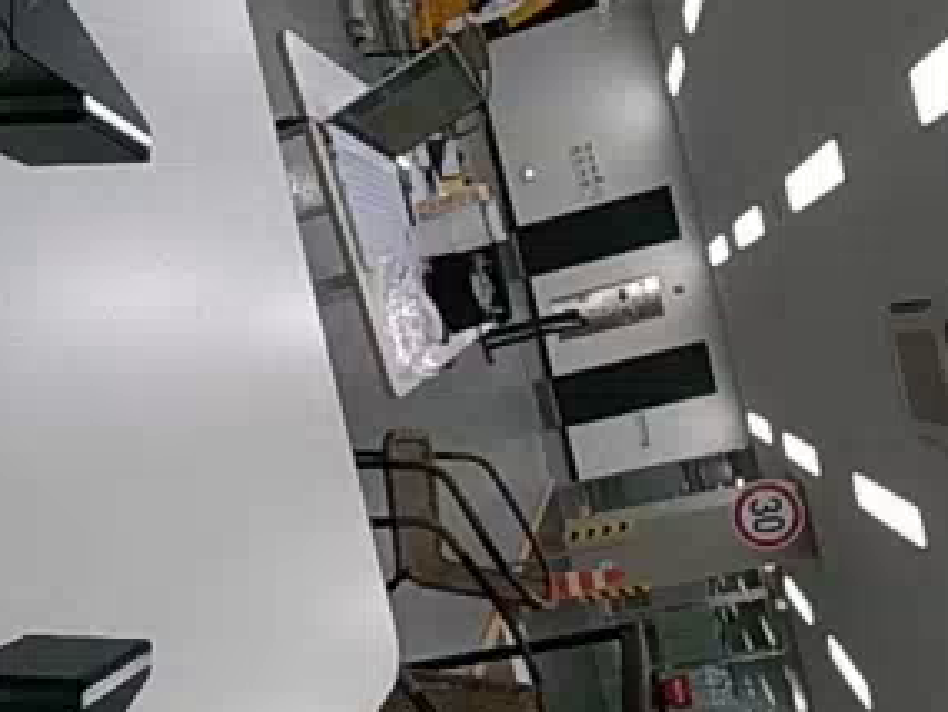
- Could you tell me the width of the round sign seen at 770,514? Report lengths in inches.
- It measures about 16.7 in.
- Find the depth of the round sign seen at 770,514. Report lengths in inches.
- The camera is 184.0 in from the round sign seen at 770,514.
